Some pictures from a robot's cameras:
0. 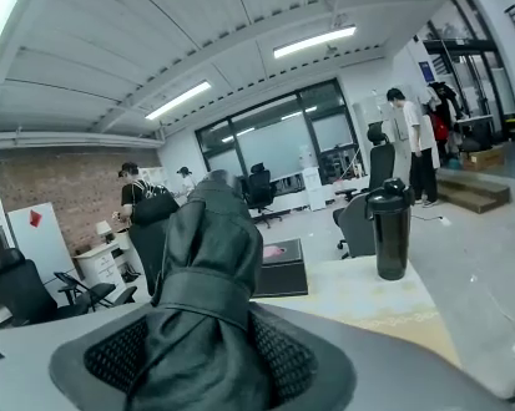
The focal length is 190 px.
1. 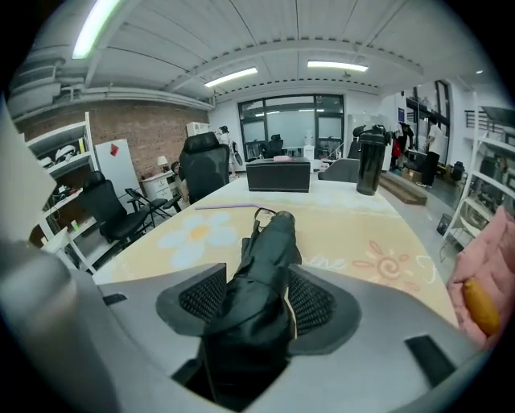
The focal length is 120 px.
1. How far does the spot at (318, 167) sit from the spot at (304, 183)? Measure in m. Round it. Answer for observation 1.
about 4.0 metres
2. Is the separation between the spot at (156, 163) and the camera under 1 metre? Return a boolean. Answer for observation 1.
false
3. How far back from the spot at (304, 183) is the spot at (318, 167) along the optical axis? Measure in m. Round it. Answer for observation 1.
about 3.3 metres
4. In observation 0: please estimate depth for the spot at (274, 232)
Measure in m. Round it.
about 3.4 metres
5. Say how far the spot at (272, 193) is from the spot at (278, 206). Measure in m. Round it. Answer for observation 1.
about 0.1 metres
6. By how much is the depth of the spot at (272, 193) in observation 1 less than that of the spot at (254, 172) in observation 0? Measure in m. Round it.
3.6 metres
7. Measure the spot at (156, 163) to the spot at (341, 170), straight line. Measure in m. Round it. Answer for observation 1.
about 3.5 metres
